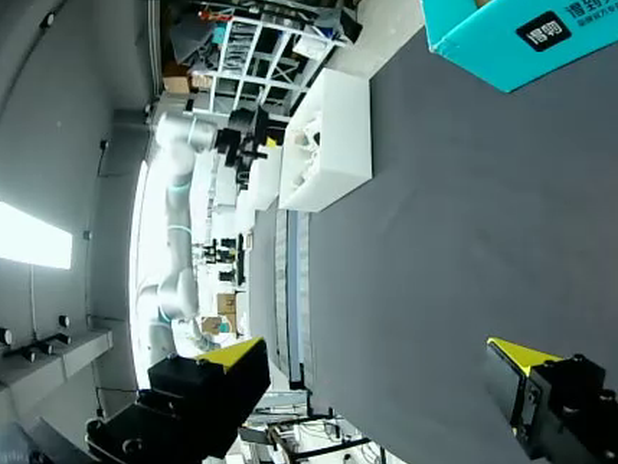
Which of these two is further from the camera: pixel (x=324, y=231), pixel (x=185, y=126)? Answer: pixel (x=324, y=231)
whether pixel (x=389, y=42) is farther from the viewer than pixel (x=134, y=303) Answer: nope
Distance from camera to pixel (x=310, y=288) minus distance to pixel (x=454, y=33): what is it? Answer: ~84.1 cm
